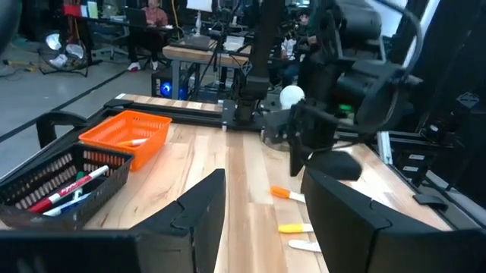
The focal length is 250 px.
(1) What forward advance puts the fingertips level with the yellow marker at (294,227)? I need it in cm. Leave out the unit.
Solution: 20.9
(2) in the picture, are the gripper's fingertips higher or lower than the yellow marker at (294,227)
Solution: higher
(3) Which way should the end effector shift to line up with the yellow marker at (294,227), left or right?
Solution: right
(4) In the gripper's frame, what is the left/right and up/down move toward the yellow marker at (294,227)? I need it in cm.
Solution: right 6.5; down 20.0
